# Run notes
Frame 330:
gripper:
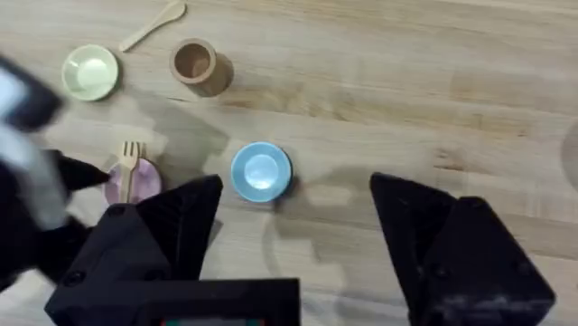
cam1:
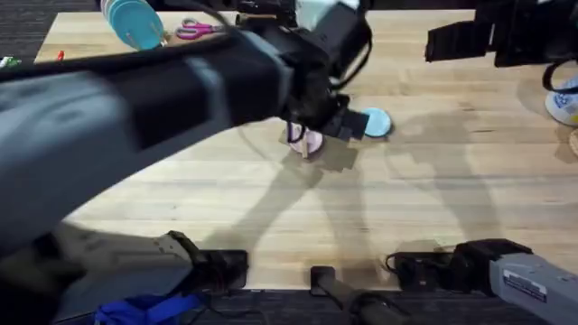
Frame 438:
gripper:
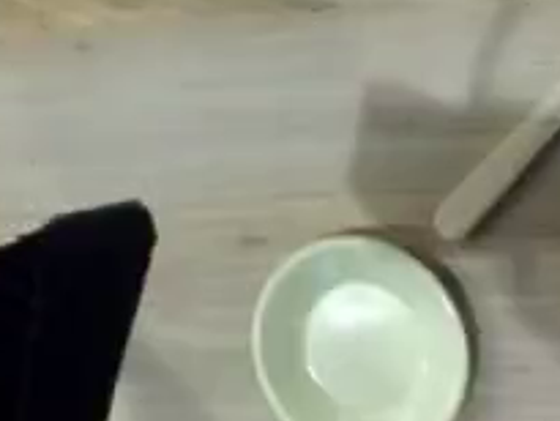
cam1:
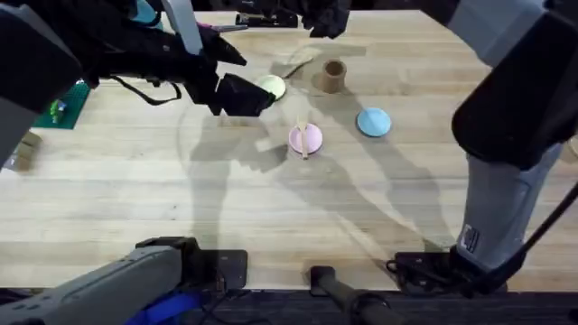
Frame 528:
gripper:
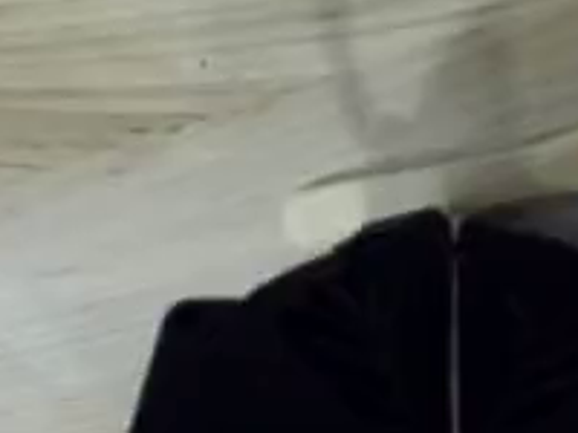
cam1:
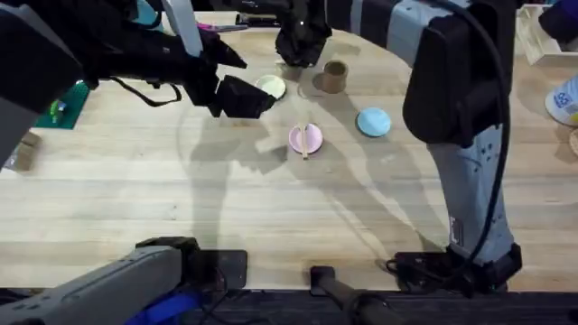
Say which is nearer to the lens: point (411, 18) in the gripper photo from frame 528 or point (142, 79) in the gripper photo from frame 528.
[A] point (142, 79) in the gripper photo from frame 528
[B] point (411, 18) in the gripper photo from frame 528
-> B
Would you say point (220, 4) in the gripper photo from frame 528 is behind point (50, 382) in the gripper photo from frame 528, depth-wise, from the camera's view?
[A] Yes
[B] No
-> B
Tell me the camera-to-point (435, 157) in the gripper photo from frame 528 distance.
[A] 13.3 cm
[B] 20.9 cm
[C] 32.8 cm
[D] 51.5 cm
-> B
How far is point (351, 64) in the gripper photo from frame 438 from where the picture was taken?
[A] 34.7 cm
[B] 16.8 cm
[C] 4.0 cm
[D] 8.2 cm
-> A
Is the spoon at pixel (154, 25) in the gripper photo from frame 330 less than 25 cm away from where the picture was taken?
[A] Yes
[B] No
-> B
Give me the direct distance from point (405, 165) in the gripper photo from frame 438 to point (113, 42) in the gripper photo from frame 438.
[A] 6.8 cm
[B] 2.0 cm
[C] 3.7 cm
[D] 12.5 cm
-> D
